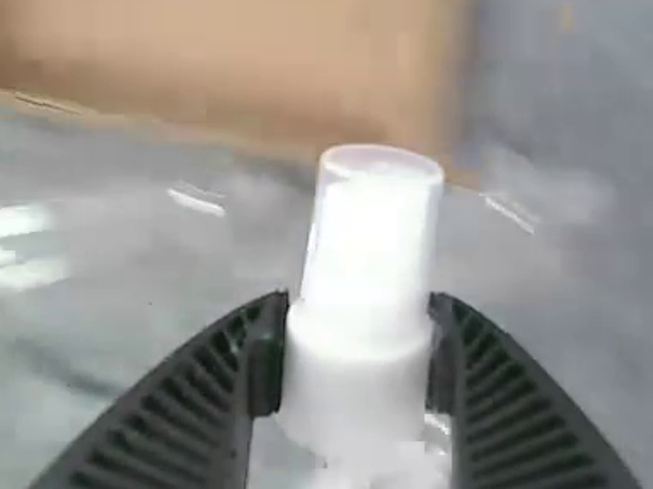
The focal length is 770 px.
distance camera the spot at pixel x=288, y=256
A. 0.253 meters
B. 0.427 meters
A. 0.253 meters
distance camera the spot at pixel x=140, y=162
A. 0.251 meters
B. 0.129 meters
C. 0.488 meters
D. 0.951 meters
A. 0.251 meters
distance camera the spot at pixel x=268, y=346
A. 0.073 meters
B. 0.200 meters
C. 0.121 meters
C. 0.121 meters
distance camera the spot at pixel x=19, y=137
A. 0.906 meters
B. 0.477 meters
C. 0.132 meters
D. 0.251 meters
D. 0.251 meters
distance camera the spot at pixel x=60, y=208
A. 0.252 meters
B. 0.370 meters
A. 0.252 meters
